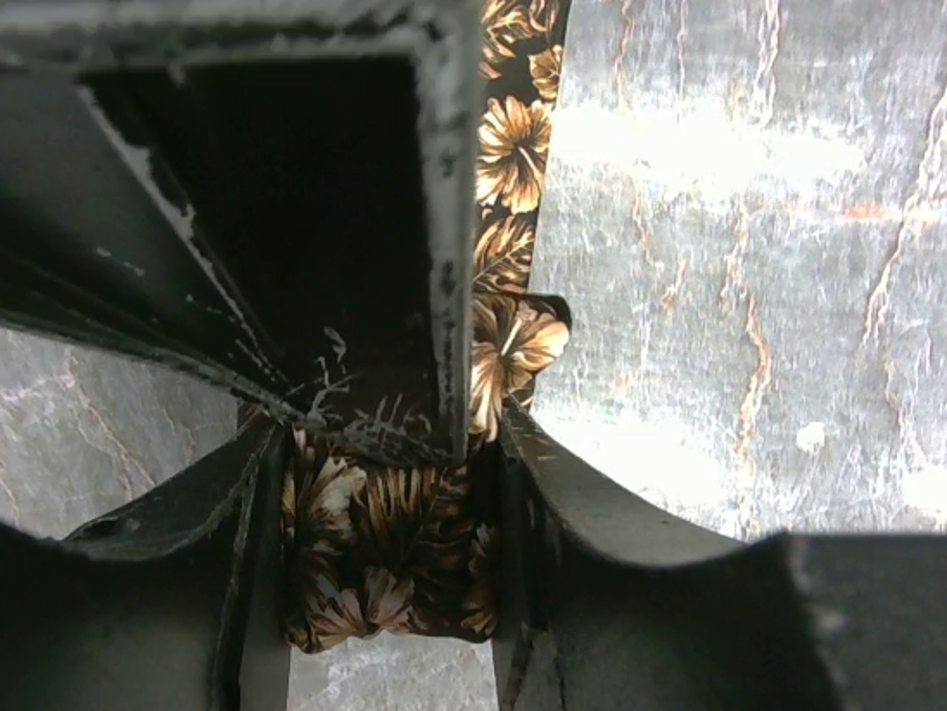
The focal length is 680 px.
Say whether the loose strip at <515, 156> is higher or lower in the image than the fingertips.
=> In the image, the loose strip at <515, 156> appears higher than the fingertips.
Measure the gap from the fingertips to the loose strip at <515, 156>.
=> The loose strip at <515, 156> is 57 millimetres away.
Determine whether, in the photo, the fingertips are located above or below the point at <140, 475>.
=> The fingertips appear above the point at <140, 475> in the photo.
